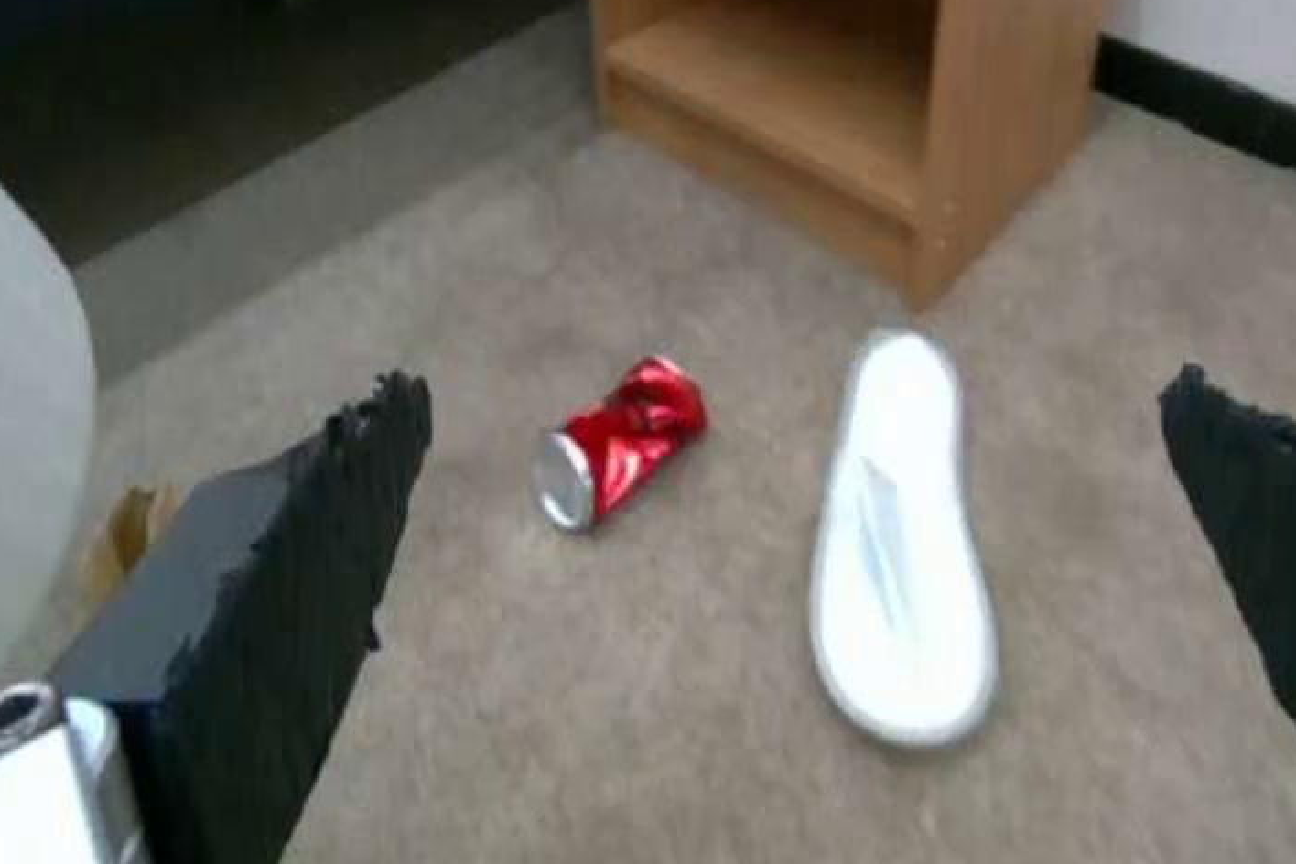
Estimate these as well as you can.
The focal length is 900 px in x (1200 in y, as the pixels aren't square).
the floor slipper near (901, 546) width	10cm
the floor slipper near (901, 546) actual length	24cm
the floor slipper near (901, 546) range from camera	54cm
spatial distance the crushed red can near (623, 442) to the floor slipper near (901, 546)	19cm
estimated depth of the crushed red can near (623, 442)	60cm
